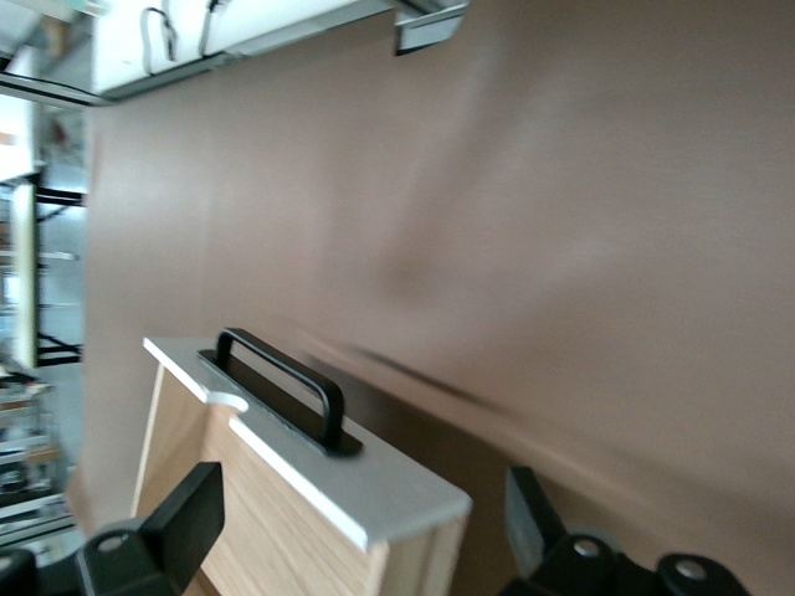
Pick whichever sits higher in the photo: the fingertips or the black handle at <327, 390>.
the black handle at <327, 390>
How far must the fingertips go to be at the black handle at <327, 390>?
around 5.3 in
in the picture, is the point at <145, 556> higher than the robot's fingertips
no
